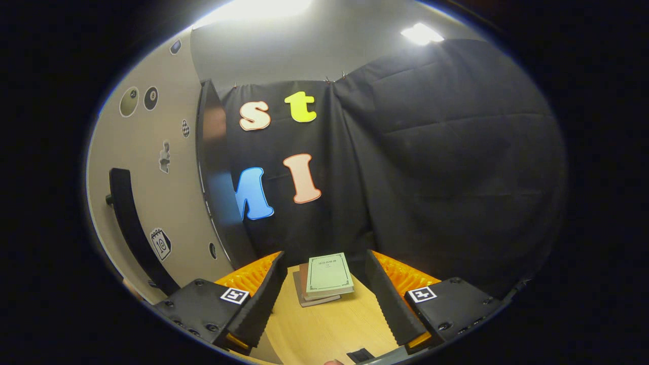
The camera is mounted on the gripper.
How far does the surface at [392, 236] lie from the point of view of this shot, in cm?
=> 80.3 cm.
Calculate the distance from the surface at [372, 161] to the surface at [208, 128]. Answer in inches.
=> 30.0 in.
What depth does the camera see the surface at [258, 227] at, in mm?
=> 768 mm.
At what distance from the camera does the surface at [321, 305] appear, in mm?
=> 449 mm.
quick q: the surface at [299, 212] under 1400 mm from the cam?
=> Yes.
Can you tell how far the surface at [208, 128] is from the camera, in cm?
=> 35.7 cm.
